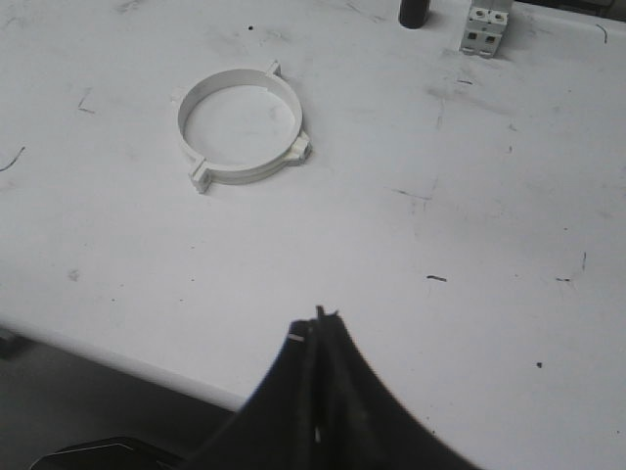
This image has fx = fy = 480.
**Check whether the distance from the camera to the spot at pixel 279,57 is below 30 inches.
Options: Yes | No**
Yes

**Check whether the distance from the camera to the spot at pixel 500,455 is below 6 inches.
Options: Yes | No**
No

**Check whether the distance from the camera to the spot at pixel 473,398 is below 9 inches.
Options: No | Yes**
No

**Check whether the distance from the camera to the spot at pixel 612,358 is below 25 inches.
Options: Yes | No**
Yes

**Check whether the distance from the camera to the spot at pixel 293,377 is below 1.5 inches.
Options: No | Yes**
No

